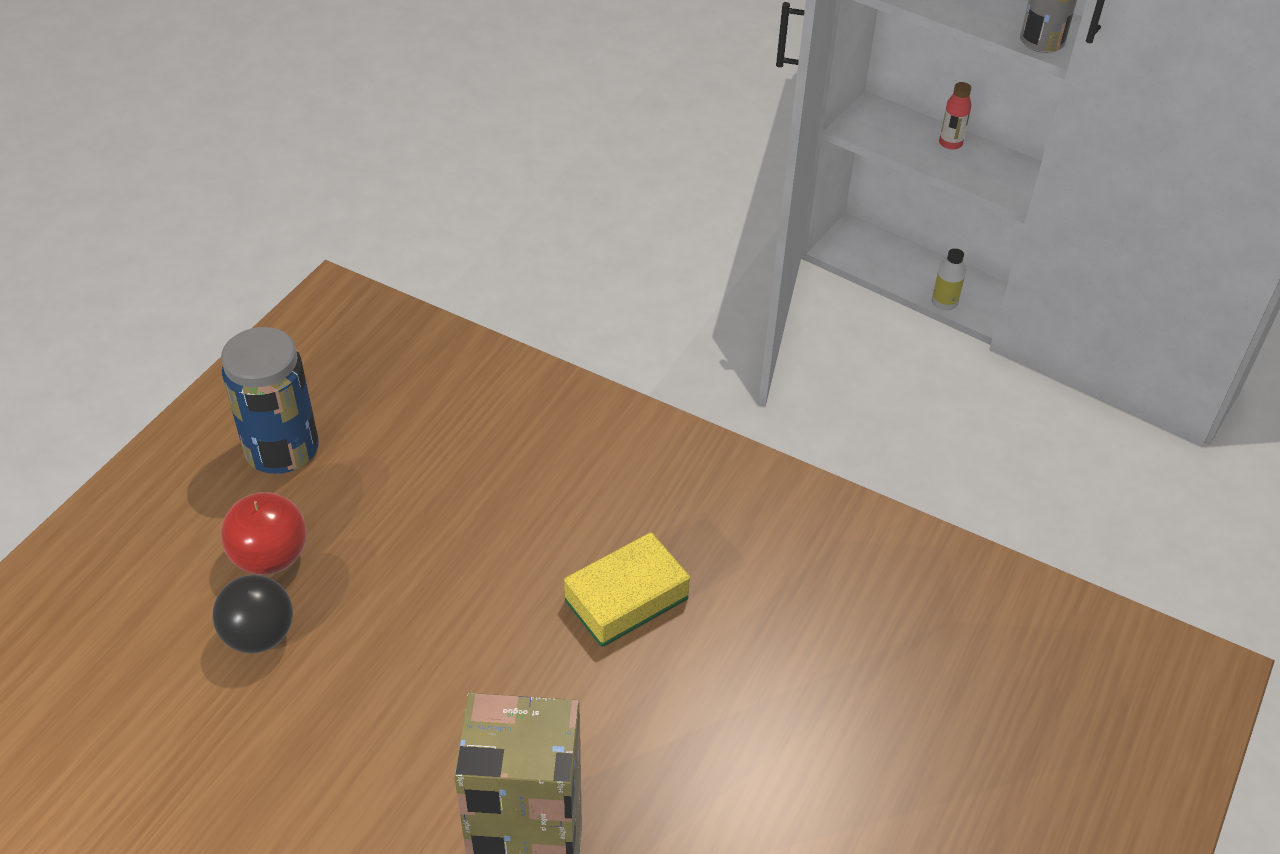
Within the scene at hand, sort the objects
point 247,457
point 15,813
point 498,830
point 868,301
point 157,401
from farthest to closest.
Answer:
point 868,301 > point 157,401 > point 247,457 > point 15,813 > point 498,830

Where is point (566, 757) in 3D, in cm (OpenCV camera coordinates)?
(-5.0, 22.3, 98.7)

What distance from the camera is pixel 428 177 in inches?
122.22

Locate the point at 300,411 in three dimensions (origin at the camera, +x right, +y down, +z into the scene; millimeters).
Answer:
(-315, -14, 1356)

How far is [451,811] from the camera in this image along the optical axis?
1.169 meters

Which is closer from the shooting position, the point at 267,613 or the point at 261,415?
the point at 267,613

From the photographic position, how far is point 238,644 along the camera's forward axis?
4.030 ft

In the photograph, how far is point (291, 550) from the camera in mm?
1291

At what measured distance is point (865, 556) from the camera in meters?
1.349

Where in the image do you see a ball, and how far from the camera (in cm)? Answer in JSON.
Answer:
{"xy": [252, 614], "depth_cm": 122.0}

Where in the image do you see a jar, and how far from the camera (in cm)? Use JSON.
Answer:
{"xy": [269, 400], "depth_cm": 132.0}

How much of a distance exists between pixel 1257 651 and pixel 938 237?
1.018 metres

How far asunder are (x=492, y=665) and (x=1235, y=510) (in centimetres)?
172.5

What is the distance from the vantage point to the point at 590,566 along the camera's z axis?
50.86 inches

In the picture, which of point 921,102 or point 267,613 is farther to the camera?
point 921,102

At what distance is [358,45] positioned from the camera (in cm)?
342.7

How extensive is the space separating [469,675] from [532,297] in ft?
5.495

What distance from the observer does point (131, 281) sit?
286.9cm

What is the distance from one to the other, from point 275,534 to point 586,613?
28.1 centimetres
